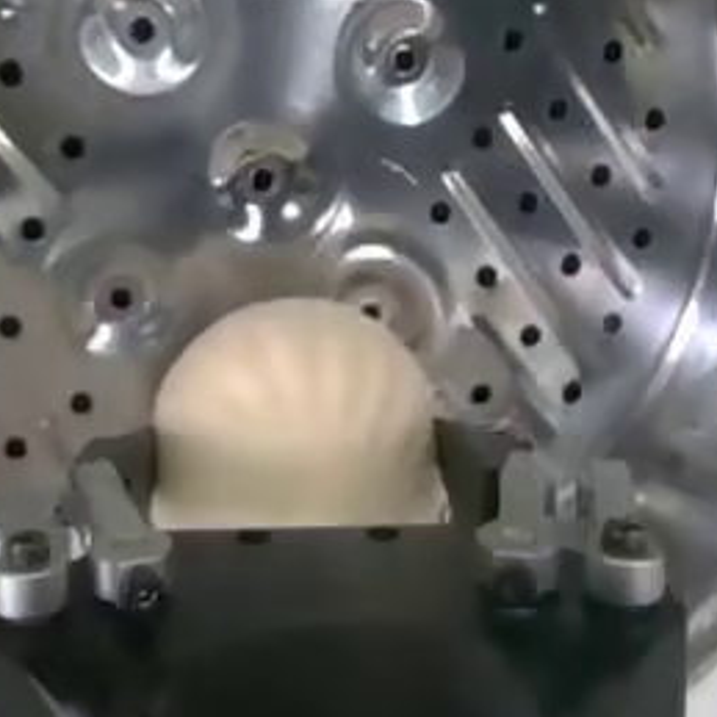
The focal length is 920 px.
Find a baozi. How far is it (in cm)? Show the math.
Location: (297, 419)
Endpoints: (153, 415), (432, 408)
Size in pixels = sqrt((432 - 153)^2 + (415 - 408)^2) = 279 px
Actual size: about 7.0 cm
Distance = focal length * actual size / size in pixels = 920 * 7.0 / 279 = 23.1 cm
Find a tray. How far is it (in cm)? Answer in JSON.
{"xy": [220, 59], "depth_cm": 24.5}
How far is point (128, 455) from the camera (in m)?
0.208
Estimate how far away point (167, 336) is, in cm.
25.5
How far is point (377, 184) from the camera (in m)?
0.261
